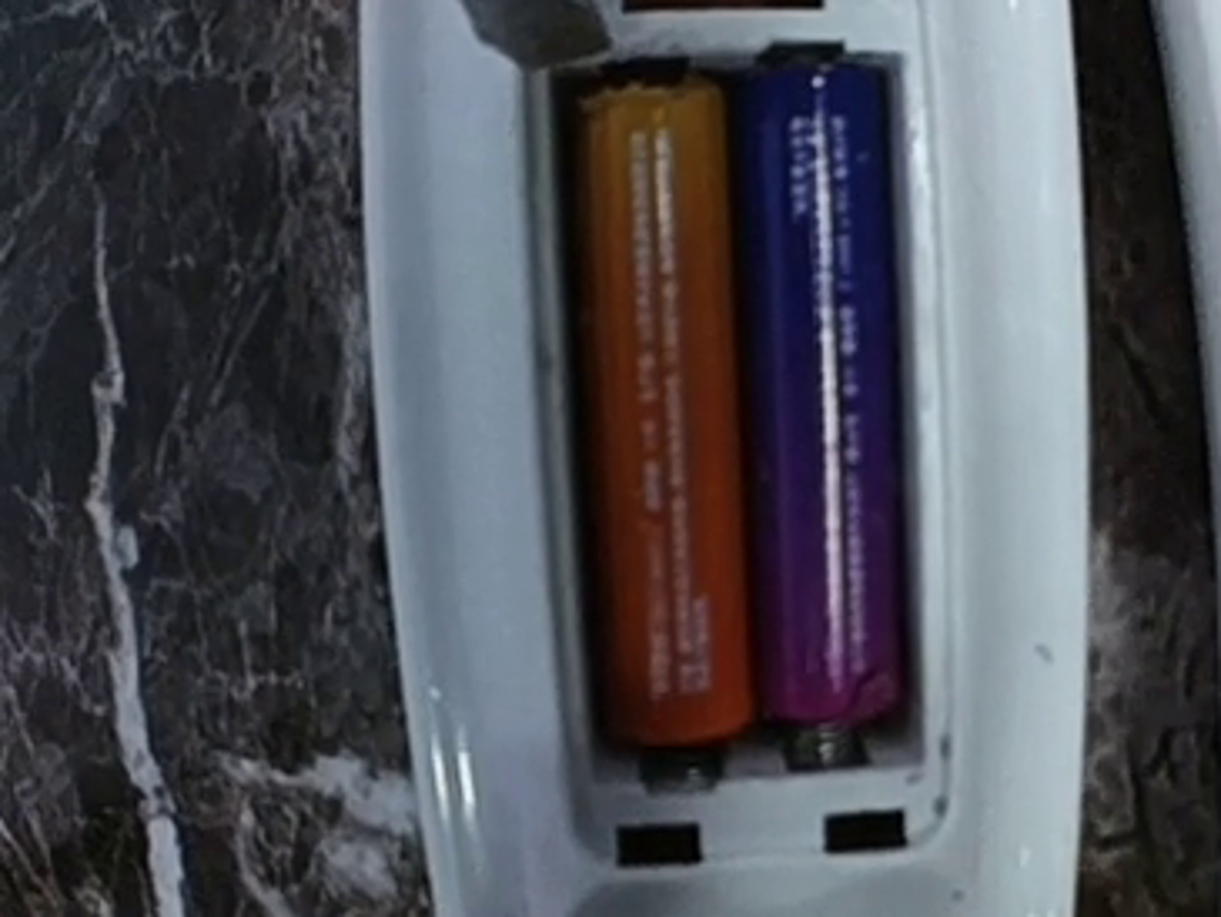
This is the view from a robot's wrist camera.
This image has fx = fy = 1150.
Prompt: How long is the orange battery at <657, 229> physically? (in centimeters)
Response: At full length, the orange battery at <657, 229> measures close to 4.2 cm.

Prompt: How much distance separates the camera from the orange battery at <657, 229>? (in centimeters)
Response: From where the picture was taken, the orange battery at <657, 229> is about 7.0 cm away.

